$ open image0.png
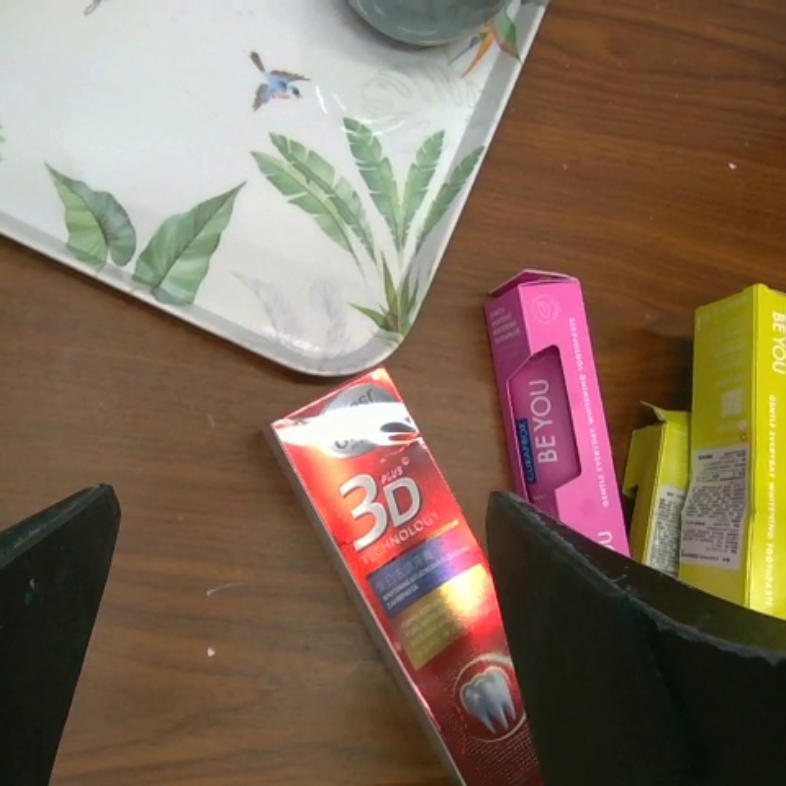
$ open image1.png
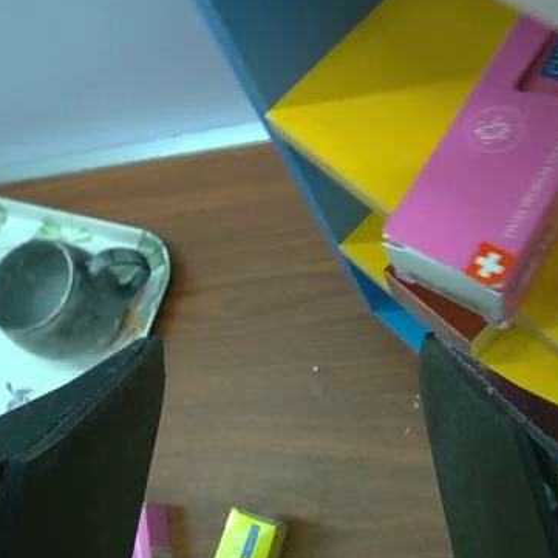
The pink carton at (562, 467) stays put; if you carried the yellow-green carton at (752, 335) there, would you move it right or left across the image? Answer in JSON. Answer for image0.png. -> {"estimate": "left"}
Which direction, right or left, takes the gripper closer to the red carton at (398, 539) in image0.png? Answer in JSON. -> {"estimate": "right"}
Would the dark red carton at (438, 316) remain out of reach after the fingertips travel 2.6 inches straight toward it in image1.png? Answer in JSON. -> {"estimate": true}
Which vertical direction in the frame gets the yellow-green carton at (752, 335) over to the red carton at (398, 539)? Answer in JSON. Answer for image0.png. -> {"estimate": "down"}
